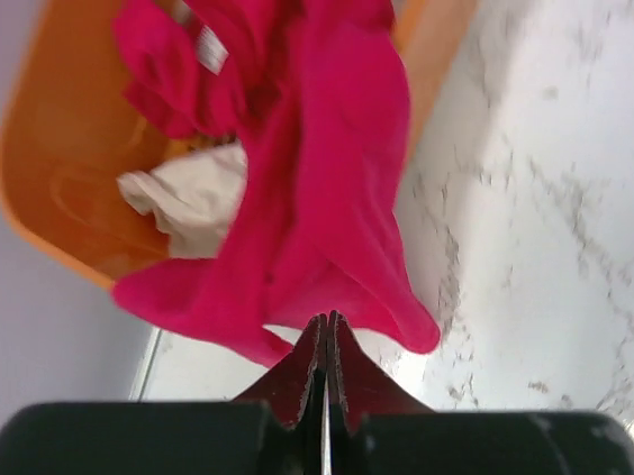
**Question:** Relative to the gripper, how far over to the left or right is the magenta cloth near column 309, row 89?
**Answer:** 0.009 metres left.

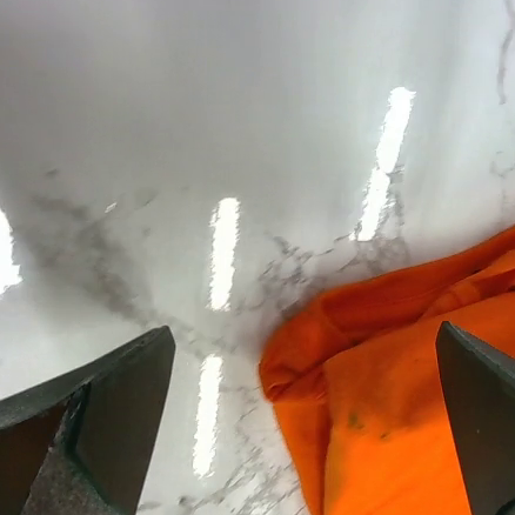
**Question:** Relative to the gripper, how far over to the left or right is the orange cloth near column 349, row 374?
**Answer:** 0.017 metres right.

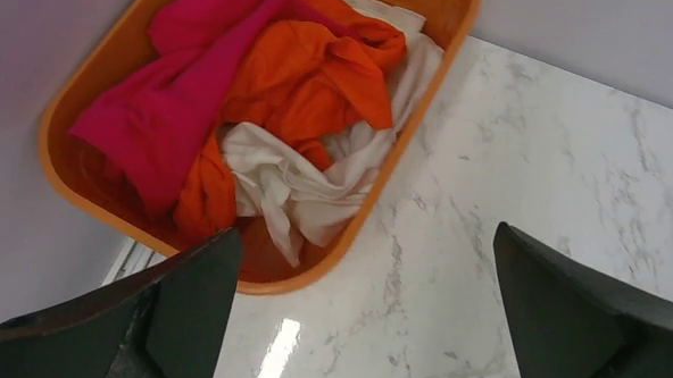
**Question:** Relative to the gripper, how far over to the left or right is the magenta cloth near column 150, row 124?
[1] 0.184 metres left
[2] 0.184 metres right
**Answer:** [1]

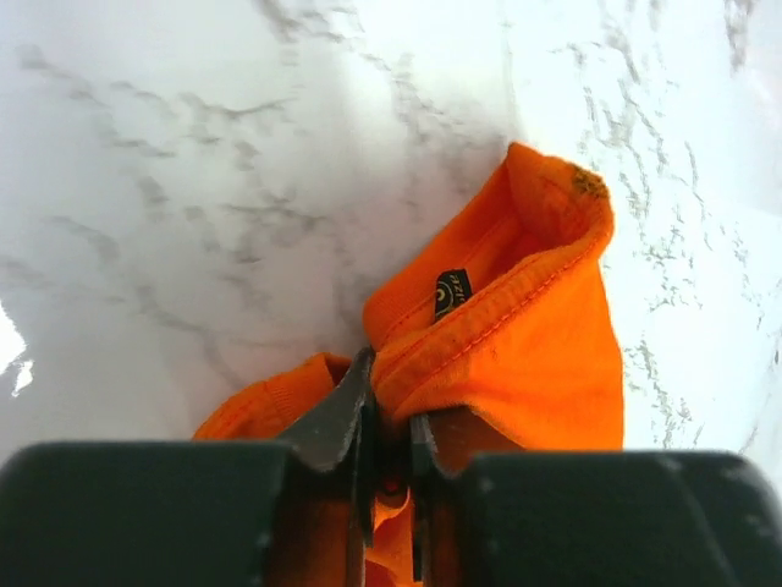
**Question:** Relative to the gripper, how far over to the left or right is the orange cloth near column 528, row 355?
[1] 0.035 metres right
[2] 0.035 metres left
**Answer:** [1]

